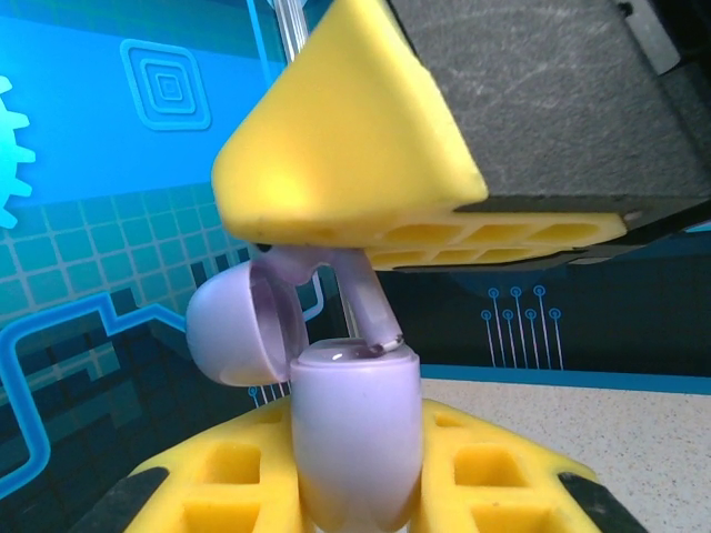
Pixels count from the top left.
Weighing point (350, 506) against point (126, 385) for camera distance, the nearer is point (350, 506).
Point (18, 27) lies at roughly 0.447 meters from the camera.
Of point (602, 415) and point (297, 432), the one nearer the lens is point (297, 432).
Point (126, 385) lies at a distance from point (89, 441) of about 0.066 meters.
Going straight from point (623, 230) to point (18, 27) covers 0.599 meters.
Point (89, 441) lies at roughly 0.463 meters from the camera.
As the crow flies, point (297, 432) to point (350, 506) is 0.014 meters.
The camera is separated from point (623, 230) by 0.062 meters.
